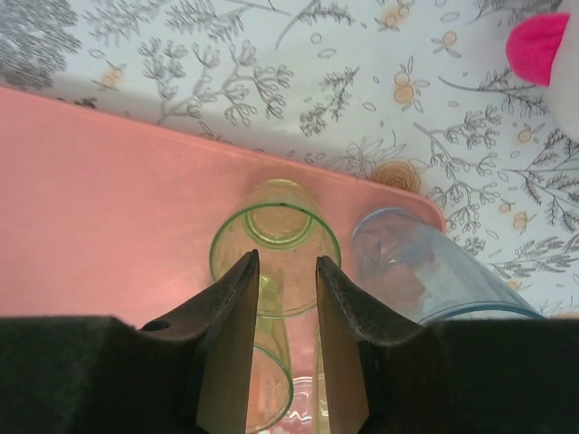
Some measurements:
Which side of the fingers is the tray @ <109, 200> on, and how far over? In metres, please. Centering the tool tip on the tray @ <109, 200> calls for a sideways translation of 0.136 m left.
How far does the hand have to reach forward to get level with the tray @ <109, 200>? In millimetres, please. The along-axis distance from the fingertips to the tray @ <109, 200> works out to 98 mm.
